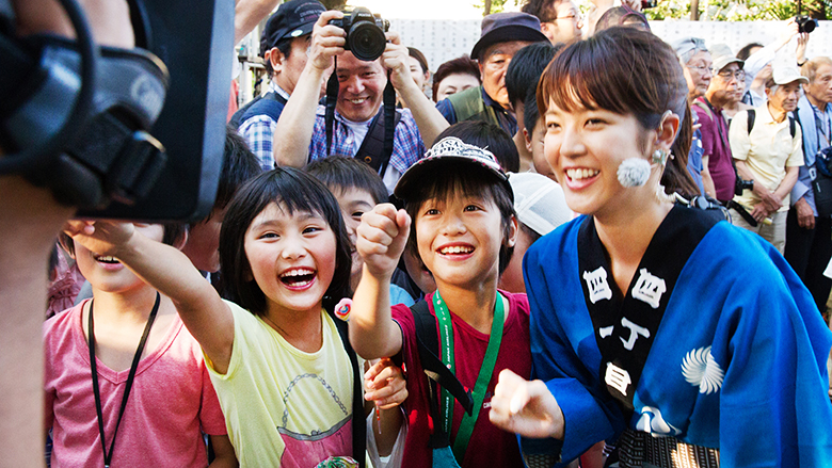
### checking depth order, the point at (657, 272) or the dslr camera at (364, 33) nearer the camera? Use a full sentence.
Depth-wise, of the point at (657, 272) and the dslr camera at (364, 33), the nearer is the point at (657, 272).

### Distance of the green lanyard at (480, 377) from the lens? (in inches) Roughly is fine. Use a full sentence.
In camera coordinates, the green lanyard at (480, 377) has a depth of 55 in.

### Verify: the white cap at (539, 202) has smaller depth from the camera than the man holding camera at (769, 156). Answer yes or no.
Yes

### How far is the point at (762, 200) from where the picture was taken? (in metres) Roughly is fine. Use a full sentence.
Measured from the camera, the point at (762, 200) is 3.67 m away.

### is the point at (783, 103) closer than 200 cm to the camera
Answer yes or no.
No

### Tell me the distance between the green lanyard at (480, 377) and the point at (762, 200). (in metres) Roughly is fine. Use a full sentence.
Taking depth into account, the green lanyard at (480, 377) and the point at (762, 200) are 2.75 m apart.

